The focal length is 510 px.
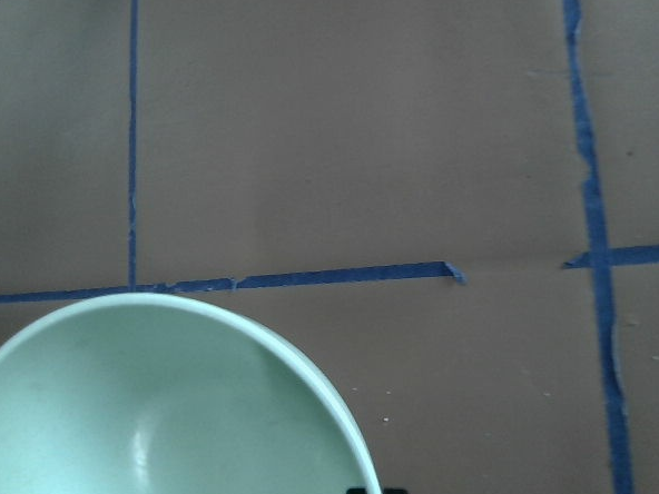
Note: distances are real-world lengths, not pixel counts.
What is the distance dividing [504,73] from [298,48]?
171mm

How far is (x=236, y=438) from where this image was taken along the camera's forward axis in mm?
191

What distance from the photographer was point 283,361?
0.173 metres

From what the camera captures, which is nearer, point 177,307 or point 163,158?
point 177,307

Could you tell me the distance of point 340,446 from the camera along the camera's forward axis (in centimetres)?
17.7

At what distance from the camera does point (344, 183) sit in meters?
0.386

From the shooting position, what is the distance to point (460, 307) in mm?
334

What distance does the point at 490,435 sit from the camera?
31.7 cm

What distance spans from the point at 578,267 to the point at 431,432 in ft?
0.457

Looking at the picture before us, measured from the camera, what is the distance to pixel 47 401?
7.29 inches

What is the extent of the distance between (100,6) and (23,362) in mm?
515

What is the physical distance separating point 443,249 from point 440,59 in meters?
0.133

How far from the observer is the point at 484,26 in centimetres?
34.1

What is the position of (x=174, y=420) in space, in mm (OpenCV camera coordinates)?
(-59, 65, 196)

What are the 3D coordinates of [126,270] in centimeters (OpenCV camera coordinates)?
(-19.8, 2.3, 50.4)

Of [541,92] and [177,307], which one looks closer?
[177,307]

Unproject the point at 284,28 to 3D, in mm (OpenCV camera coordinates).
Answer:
(-38, -183, 429)

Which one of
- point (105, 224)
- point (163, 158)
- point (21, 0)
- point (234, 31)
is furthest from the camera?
point (21, 0)

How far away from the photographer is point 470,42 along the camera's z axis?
34.5 centimetres

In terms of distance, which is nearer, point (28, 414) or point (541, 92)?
point (28, 414)

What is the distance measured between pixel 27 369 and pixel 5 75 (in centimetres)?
63.3

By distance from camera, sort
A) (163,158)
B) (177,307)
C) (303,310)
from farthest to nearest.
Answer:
(163,158) > (303,310) > (177,307)

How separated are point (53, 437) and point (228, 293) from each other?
0.817ft
